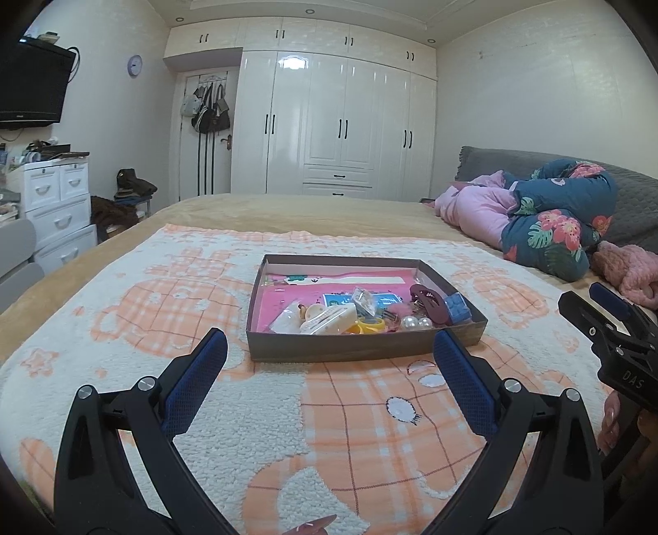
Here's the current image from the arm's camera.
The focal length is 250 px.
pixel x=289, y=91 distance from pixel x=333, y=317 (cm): 280
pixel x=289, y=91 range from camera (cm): 228
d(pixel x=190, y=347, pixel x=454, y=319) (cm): 34
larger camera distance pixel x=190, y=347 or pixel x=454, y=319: pixel x=454, y=319
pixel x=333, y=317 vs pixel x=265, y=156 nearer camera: pixel x=333, y=317
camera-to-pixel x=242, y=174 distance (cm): 253
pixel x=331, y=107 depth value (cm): 243
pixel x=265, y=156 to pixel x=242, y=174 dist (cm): 31
